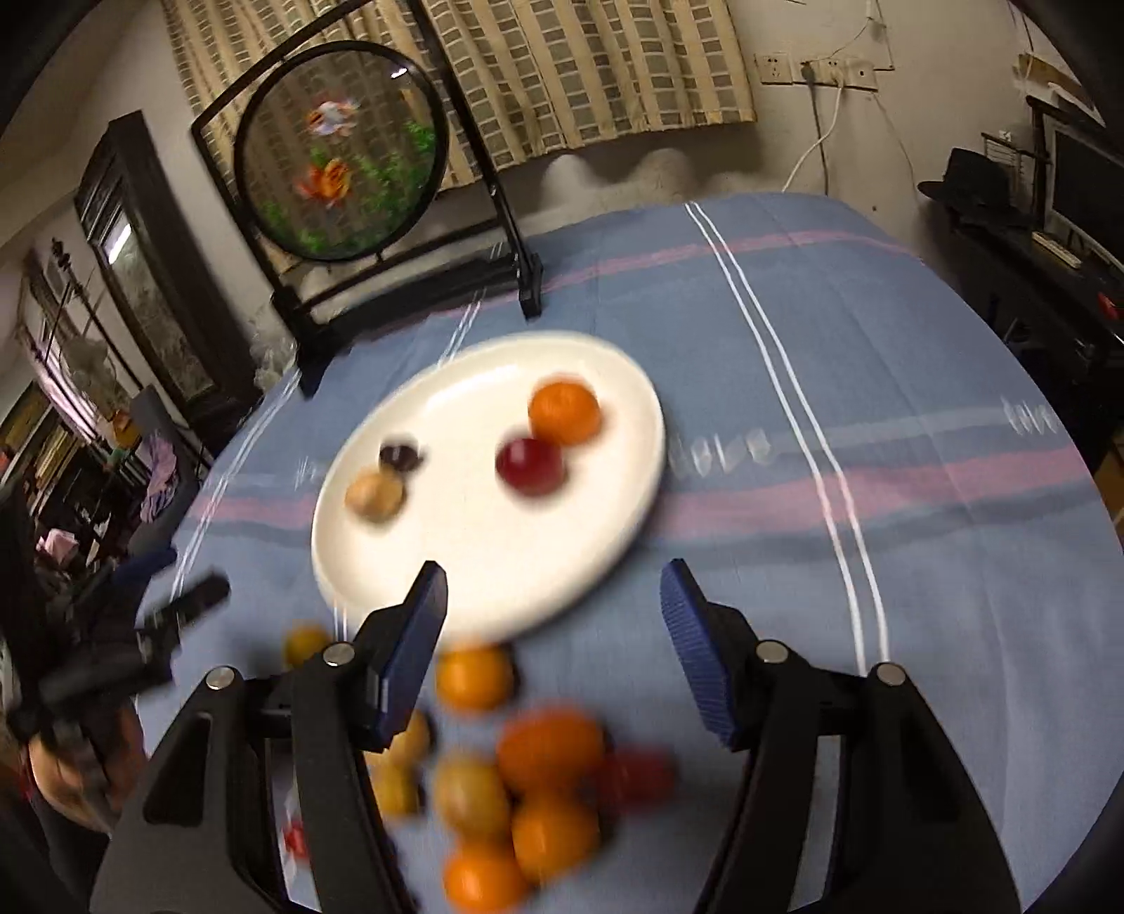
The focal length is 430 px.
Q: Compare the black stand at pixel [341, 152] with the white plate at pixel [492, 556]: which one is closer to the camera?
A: the white plate
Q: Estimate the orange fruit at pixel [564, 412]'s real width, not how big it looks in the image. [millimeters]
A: 46 mm
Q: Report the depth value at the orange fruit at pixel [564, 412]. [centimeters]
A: 26.6 cm
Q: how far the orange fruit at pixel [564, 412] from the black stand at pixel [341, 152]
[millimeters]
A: 429 mm
